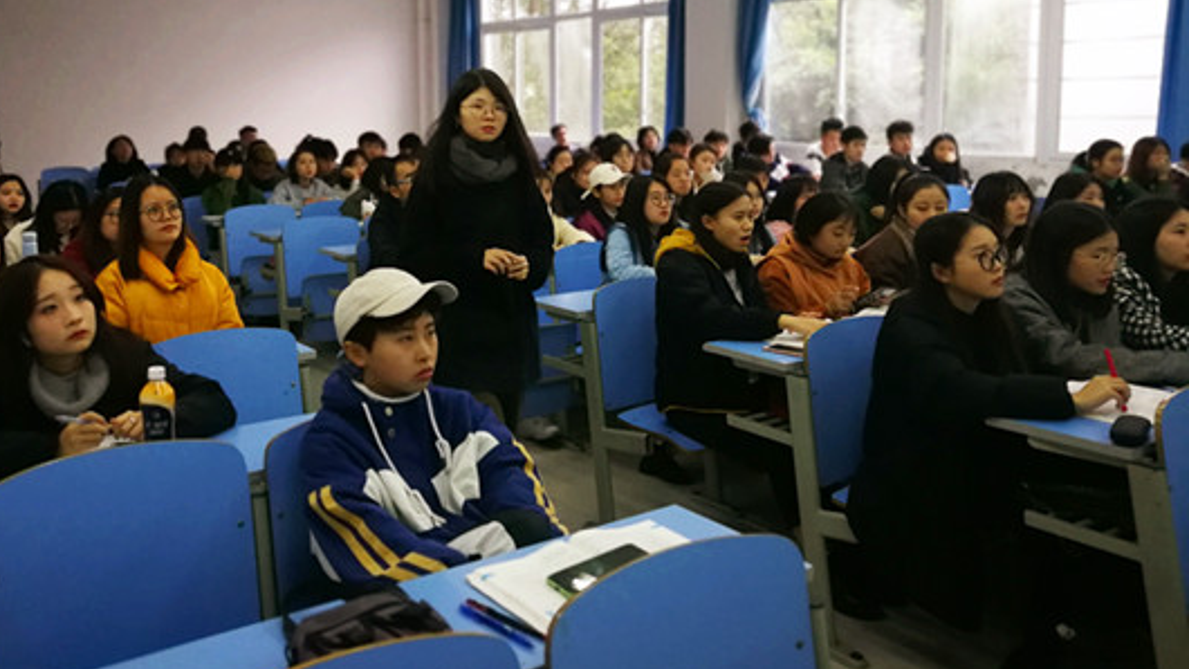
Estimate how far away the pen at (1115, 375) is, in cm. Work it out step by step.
Edge pixels: (1107, 348), (1125, 412)
Physical span across the line of sight ≈ 15.9 cm
Apparent span = √((1125 − 1107)² + (412 − 348)²) = 66 px
Focal length ≈ 1050 px
Depth = focal length × physical span ÷ apparent span = 1050 × 15.9 ÷ 66 = 253.0 cm
